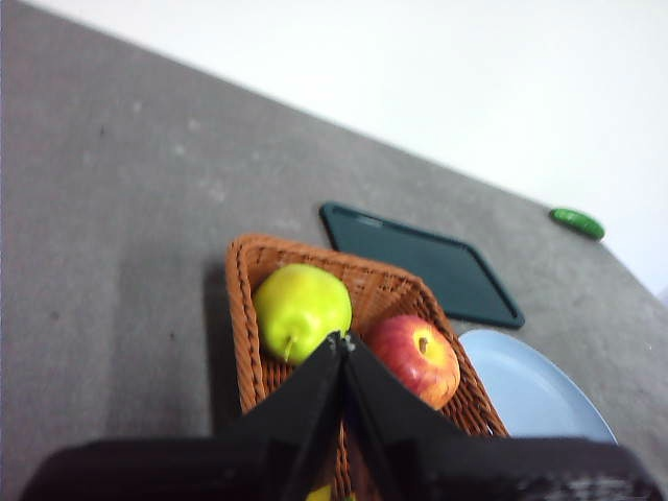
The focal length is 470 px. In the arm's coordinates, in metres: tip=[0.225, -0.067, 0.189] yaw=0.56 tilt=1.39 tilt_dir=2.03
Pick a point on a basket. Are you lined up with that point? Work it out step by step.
Basket: pixel (252, 314)
Spot straight below the gripper: below the image
Error right in the image ~ -0.004 m
Error up in the image ~ 0.130 m
Image right, in the arm's axes = (cos(yaw), sin(yaw)) = (cos(0.56), sin(0.56)) = (0.847, 0.531)
Image up, in the arm's axes = (-sin(yaw), cos(yaw)) = (-0.531, 0.847)
Move = error right * image right + error up * image up = -0.004 * (0.847, 0.531) + 0.130 * (-0.531, 0.847) = (-0.072, 0.108) m
Goal = tip + move = (0.225, -0.067) + (-0.072, 0.108) = (0.153, 0.041) m
Length of the move = sqrt((-0.072)**2 + 0.108**2) = 0.130 m
Lined up (within 0.02 m)? 0.130 >= 0.02, so no
